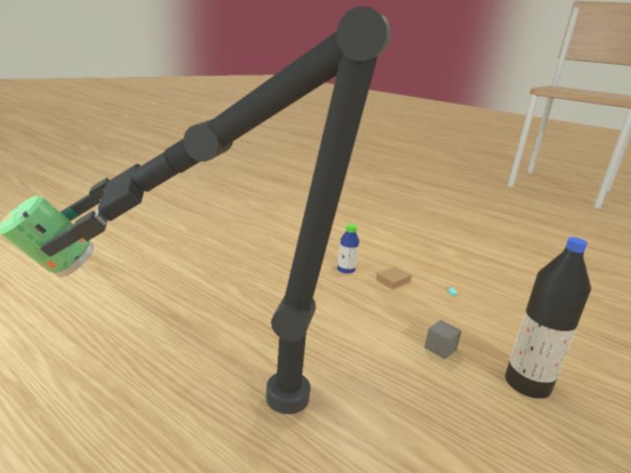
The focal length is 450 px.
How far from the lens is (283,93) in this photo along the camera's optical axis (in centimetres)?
61.2

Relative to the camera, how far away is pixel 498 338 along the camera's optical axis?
1029mm

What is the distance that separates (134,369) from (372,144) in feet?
7.48

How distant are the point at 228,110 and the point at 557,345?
694 millimetres

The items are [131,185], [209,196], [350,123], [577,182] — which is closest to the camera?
[350,123]

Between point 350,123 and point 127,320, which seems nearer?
point 350,123

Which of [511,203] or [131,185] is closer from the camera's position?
[131,185]

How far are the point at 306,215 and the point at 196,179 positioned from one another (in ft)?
4.48

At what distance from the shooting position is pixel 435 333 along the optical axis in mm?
944

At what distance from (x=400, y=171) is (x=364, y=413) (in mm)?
1682

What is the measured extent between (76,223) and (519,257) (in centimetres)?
126.7

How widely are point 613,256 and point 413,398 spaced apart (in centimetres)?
109.4

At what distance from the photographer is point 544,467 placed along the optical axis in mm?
718

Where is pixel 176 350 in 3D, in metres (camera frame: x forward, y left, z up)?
(0.897, 0.276, -0.226)

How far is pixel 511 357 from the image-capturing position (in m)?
0.89

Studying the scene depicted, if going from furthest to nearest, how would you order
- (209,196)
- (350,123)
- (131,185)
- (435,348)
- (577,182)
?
(577,182)
(209,196)
(435,348)
(131,185)
(350,123)

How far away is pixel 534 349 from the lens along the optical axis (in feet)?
2.72

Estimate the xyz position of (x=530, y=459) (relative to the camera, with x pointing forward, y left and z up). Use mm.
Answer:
(730, -346, -359)

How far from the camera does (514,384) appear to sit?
87.5cm

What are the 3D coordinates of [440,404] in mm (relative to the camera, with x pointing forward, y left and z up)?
(824, -228, -306)

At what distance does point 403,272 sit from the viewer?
4.064ft

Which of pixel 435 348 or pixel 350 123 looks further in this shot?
pixel 435 348

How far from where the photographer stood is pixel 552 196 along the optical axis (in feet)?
6.97
